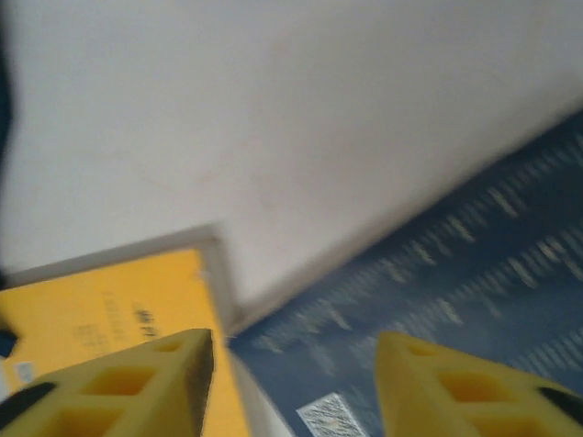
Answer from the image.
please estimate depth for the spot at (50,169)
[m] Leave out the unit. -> 0.247
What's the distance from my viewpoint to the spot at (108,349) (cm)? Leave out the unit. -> 22.0
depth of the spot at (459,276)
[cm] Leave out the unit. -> 14.2
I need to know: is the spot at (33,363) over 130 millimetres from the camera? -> Yes
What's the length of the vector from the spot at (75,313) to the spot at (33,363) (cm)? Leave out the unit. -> 6.6
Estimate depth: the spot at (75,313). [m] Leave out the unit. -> 0.228
